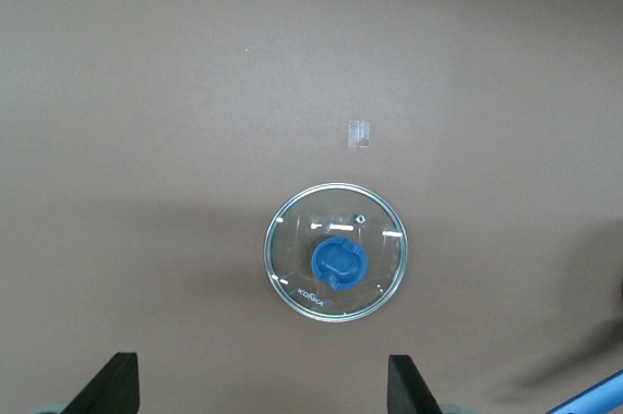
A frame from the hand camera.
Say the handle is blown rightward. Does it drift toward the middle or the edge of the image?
The edge.
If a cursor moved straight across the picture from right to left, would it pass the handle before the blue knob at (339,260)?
Yes.
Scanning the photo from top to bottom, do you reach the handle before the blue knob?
No.
